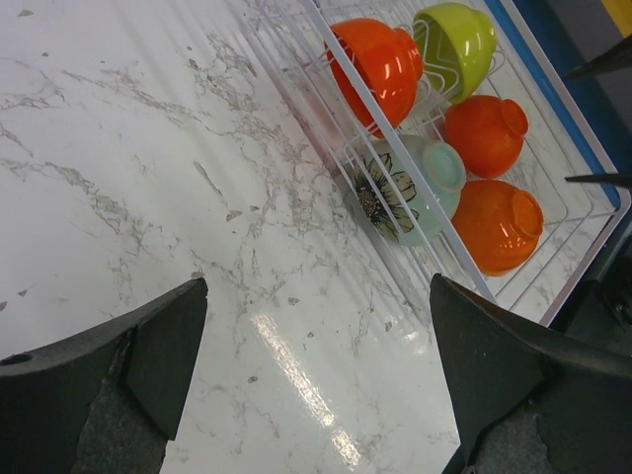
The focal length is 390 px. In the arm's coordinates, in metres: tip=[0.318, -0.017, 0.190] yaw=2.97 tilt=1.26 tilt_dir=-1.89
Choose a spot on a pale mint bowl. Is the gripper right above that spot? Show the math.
Pale mint bowl: pixel (437, 160)
Going straight down, the gripper lands at: (221, 333)
Error right in the image ≈ 0.169 m
Error up in the image ≈ 0.155 m
Image right, in the arm's axes = (cos(yaw), sin(yaw)) = (cos(2.97), sin(2.97)) = (-0.985, 0.171)
Image up, in the arm's axes = (-sin(yaw), cos(yaw)) = (-0.171, -0.985)
Move = error right × image right + error up × image up = 0.169 × (-0.985, 0.171) + 0.155 × (-0.171, -0.985) = (-0.193, -0.124) m
Goal = tip + move = (0.318, -0.017) + (-0.193, -0.124) = (0.125, -0.141) m
Length of the move = √((-0.193)² + (-0.124)²) = 0.229 m
Lined up (within 0.02 m)? 0.229 ≥ 0.02, so no
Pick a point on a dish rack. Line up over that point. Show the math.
Dish rack: pixel (290, 29)
Going straight down, the gripper lands at: (221, 333)
Error right in the image ≈ 0.048 m
Error up in the image ≈ 0.341 m
Image right, in the arm's axes = (cos(yaw), sin(yaw)) = (cos(2.97), sin(2.97)) = (-0.985, 0.171)
Image up, in the arm's axes = (-sin(yaw), cos(yaw)) = (-0.171, -0.985)
Move = error right × image right + error up × image up = 0.048 × (-0.985, 0.171) + 0.341 × (-0.171, -0.985) = (-0.106, -0.328) m
Goal = tip + move = (0.318, -0.017) + (-0.106, -0.328) = (0.212, -0.345) m
Length of the move = √((-0.106)² + (-0.328)²) = 0.345 m
Already lined up (within 0.02 m)? 0.345 ≥ 0.02, so no
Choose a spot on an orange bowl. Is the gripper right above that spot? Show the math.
Orange bowl: pixel (499, 219)
Going straight down, the gripper lands at: (221, 333)
Error right in the image ≈ 0.266 m
Error up in the image ≈ 0.122 m
Image right, in the arm's axes = (cos(yaw), sin(yaw)) = (cos(2.97), sin(2.97)) = (-0.985, 0.171)
Image up, in the arm's axes = (-sin(yaw), cos(yaw)) = (-0.171, -0.985)
Move = error right × image right + error up × image up = 0.266 × (-0.985, 0.171) + 0.122 × (-0.171, -0.985) = (-0.283, -0.075) m
Goal = tip + move = (0.318, -0.017) + (-0.283, -0.075) = (0.035, -0.092) m
Length of the move = √((-0.283)² + (-0.075)²) = 0.293 m
Lined up (within 0.02 m)? 0.293 ≥ 0.02, so no
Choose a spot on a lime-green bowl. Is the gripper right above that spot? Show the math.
Lime-green bowl: pixel (455, 35)
Going straight down, the gripper lands at: (221, 333)
Error right in the image ≈ 0.190 m
Error up in the image ≈ 0.295 m
Image right, in the arm's axes = (cos(yaw), sin(yaw)) = (cos(2.97), sin(2.97)) = (-0.985, 0.171)
Image up, in the arm's axes = (-sin(yaw), cos(yaw)) = (-0.171, -0.985)
Move = error right × image right + error up × image up = 0.190 × (-0.985, 0.171) + 0.295 × (-0.171, -0.985) = (-0.238, -0.258) m
Goal = tip + move = (0.318, -0.017) + (-0.238, -0.258) = (0.080, -0.275) m
Length of the move = √((-0.238)² + (-0.258)²) = 0.351 m
Lined up (within 0.02 m)? 0.351 ≥ 0.02, so no
